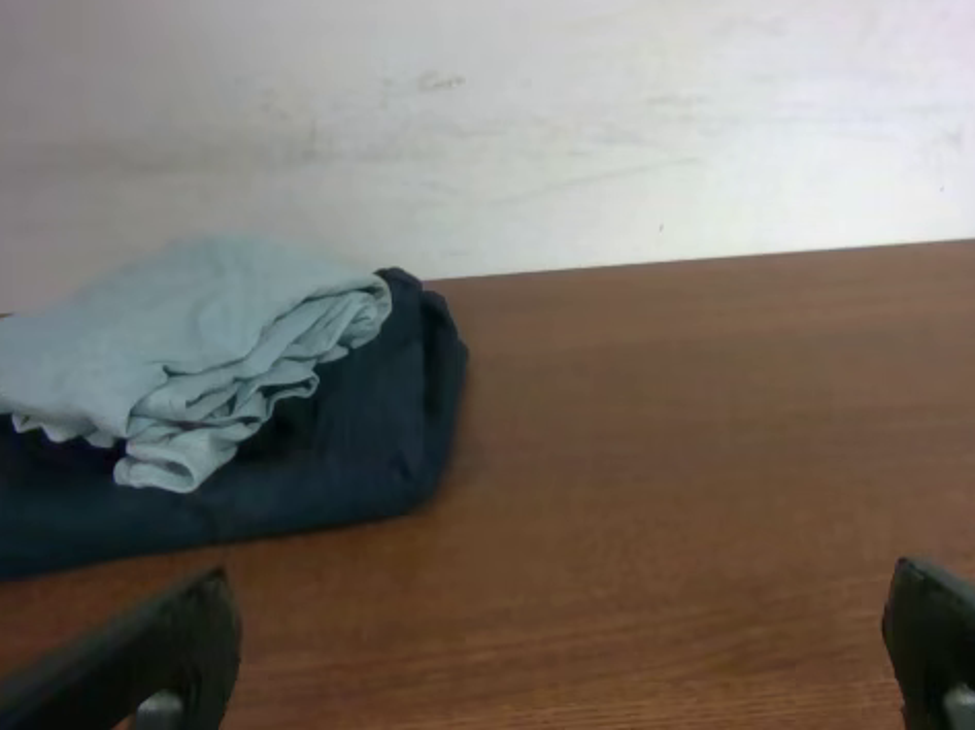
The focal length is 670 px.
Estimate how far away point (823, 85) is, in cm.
56.1
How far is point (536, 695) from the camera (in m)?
0.261
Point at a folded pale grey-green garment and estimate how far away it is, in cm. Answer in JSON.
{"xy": [174, 349], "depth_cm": 33.5}
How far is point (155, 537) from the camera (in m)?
0.320
